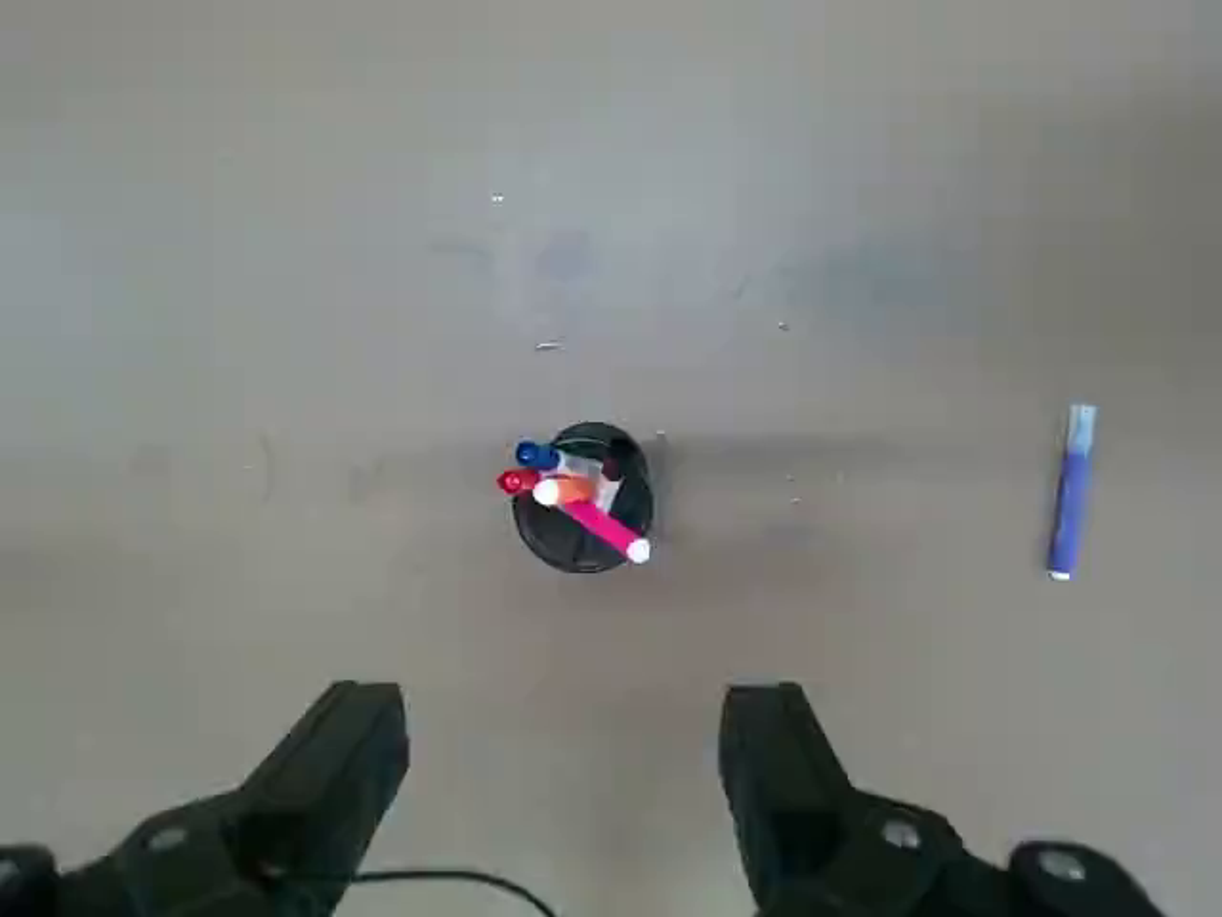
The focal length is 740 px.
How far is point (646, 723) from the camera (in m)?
0.60
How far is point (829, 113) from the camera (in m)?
0.51
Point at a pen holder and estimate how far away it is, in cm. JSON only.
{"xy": [581, 501], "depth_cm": 46.6}
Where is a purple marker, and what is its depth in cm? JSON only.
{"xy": [1074, 493], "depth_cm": 55.1}
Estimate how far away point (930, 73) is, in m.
0.50
